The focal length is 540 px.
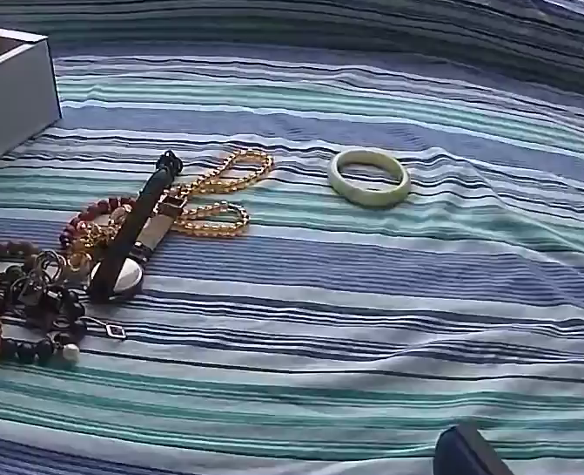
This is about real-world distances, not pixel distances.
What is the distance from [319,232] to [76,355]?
213mm

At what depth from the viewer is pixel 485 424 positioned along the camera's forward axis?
12.31 inches

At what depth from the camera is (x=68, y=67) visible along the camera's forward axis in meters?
0.647

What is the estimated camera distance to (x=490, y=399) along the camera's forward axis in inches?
12.87

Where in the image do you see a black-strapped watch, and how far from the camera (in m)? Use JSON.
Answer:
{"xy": [133, 241], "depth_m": 0.364}

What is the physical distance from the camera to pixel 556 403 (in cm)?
33.1

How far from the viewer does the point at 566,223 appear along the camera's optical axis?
0.481m

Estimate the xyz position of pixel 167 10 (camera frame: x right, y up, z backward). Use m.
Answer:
(-0.169, 0.327, -0.703)

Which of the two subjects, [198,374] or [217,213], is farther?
[217,213]

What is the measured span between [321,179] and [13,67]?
0.319 metres

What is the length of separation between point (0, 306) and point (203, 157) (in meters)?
0.239

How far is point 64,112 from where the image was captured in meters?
0.552

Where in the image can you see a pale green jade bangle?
(370, 178)

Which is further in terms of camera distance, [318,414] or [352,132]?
[352,132]

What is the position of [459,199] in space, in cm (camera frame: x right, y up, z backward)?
(15.7, 3.6, -48.5)

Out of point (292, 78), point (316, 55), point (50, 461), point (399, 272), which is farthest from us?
point (316, 55)

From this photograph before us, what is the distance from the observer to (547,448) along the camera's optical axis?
0.989 feet

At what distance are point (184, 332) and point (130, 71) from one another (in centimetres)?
42.5

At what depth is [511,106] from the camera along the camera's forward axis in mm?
657
